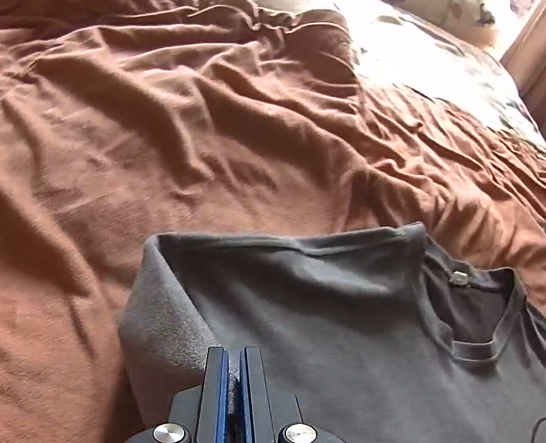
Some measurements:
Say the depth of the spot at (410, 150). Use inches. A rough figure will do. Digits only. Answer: 19
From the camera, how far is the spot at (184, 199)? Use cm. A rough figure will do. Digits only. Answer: 31
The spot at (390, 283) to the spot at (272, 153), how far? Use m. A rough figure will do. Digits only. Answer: 0.16
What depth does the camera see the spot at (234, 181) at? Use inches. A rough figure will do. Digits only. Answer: 13
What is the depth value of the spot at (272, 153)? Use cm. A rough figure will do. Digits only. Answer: 36
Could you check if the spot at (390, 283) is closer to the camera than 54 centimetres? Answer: yep
